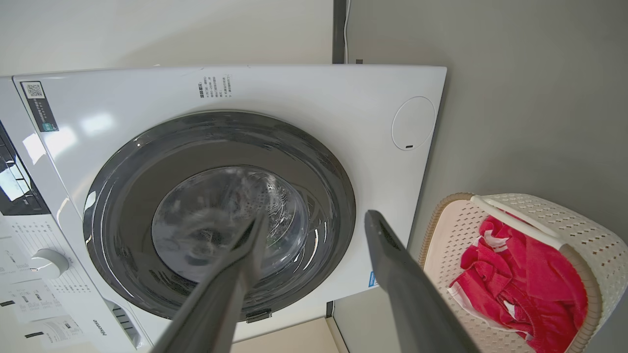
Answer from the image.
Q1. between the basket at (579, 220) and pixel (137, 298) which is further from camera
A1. pixel (137, 298)

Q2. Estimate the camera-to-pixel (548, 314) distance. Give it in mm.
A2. approx. 319 mm

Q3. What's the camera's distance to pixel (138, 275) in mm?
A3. approx. 437 mm

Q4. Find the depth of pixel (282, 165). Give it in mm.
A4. approx. 429 mm

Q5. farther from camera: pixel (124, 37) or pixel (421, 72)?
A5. pixel (124, 37)

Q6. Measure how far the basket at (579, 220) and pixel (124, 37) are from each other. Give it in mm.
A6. approx. 934 mm

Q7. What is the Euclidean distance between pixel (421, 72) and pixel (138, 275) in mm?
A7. approx. 637 mm

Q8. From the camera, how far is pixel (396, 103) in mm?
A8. approx. 452 mm

